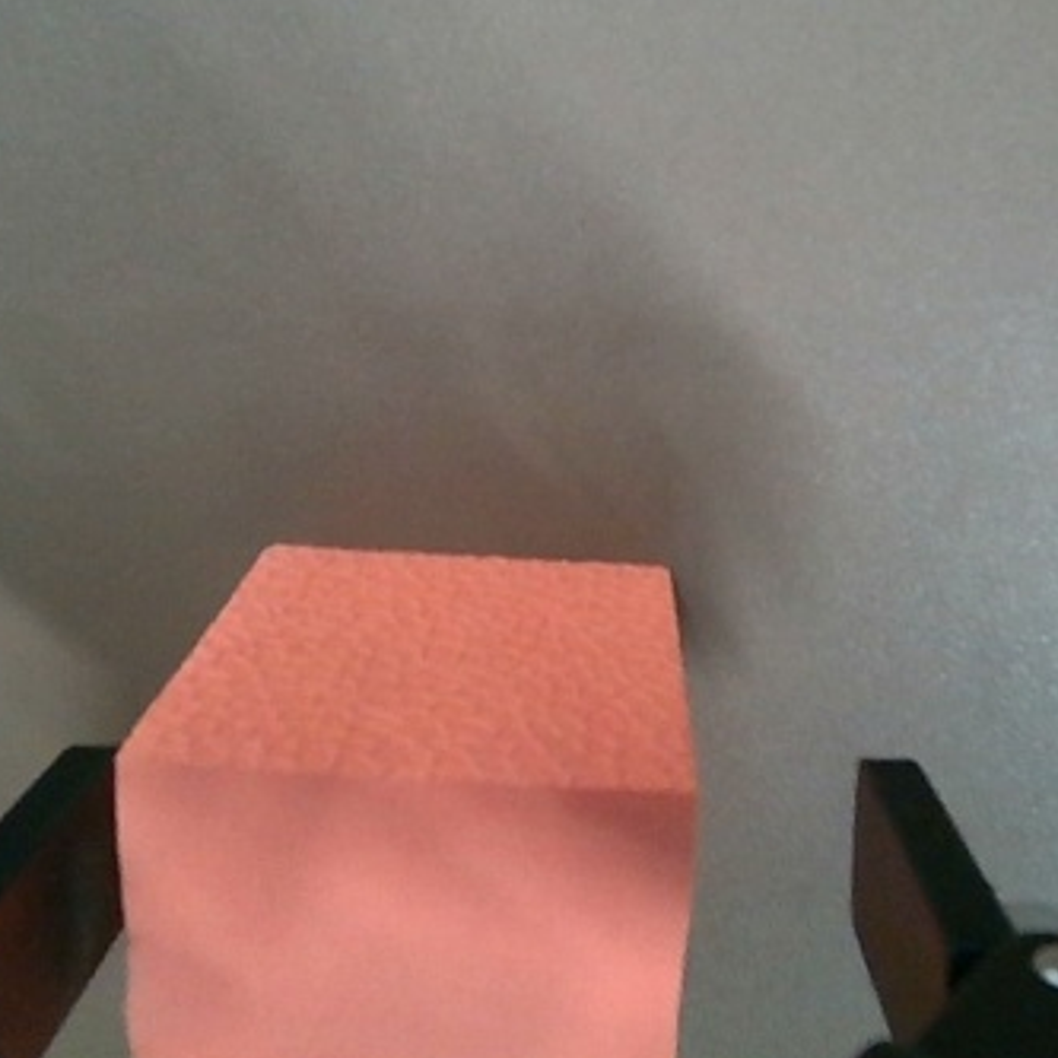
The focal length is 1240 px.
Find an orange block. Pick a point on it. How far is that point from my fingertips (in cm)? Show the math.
Where the fingertips would meet: at (495, 822), depth ≈ 16.4 cm
Orange block: at (411, 779), depth ≈ 12.6 cm
Ahead = object depth - fingertip depth = 12.6 - 16.4 = -3.8 cm
Right of the fingertips ≈ -0.6 cm
Down from the fingertips ≈ -1.9 cm
Straight-line distance = √(ahead² + right² + down²) = √((-3.8)² + (-0.6)² + (-1.9)²) = 4.3 cm
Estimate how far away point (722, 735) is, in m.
0.187
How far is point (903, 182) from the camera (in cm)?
16.9
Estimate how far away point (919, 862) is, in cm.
12.4
